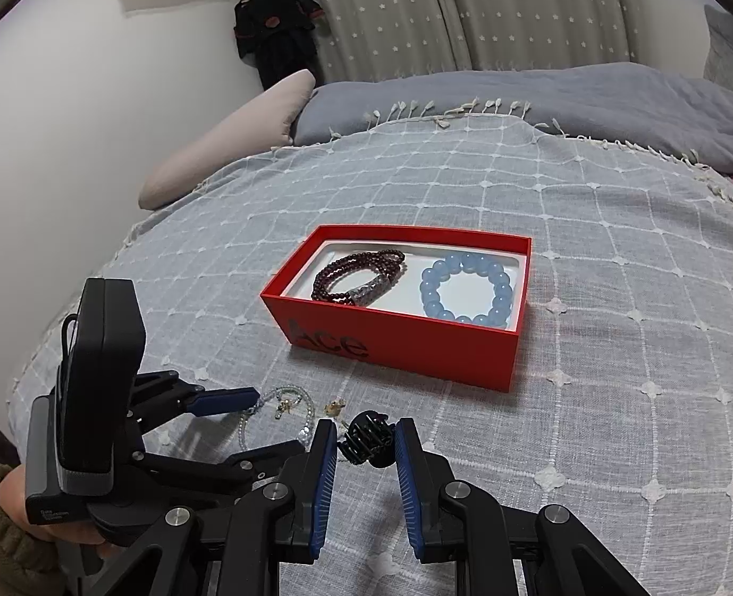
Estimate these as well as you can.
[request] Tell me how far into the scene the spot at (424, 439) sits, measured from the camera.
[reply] Roughly 0.18 m
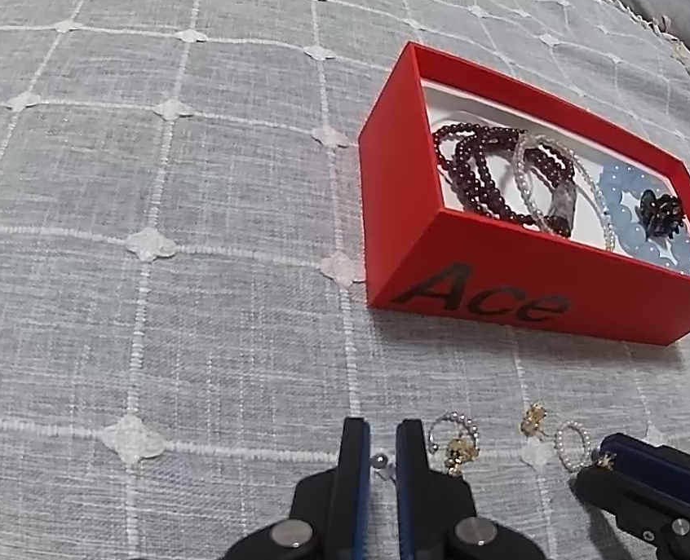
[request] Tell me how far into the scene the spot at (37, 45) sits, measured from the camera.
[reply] Roughly 0.20 m
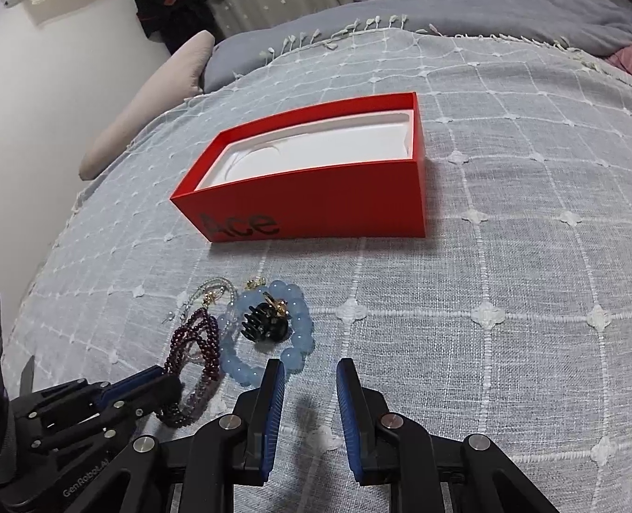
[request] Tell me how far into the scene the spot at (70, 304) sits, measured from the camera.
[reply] Roughly 0.33 m
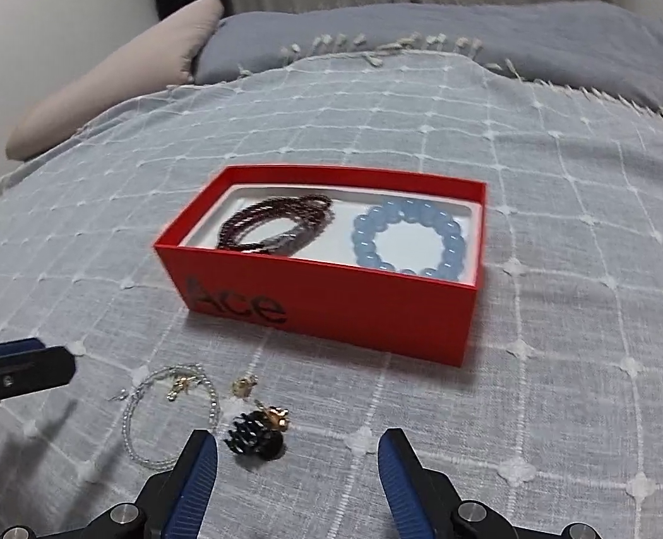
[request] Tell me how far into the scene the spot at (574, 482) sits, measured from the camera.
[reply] Roughly 0.13 m
